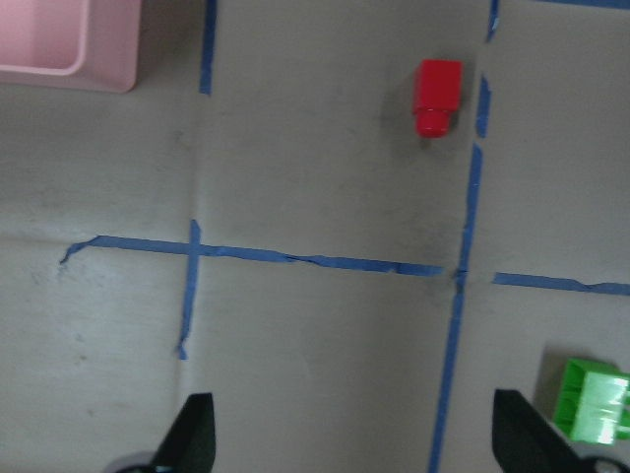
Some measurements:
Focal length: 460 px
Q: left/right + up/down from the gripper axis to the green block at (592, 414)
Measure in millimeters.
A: right: 217 millimeters; down: 114 millimeters
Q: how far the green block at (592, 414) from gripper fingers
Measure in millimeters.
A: 322 millimeters
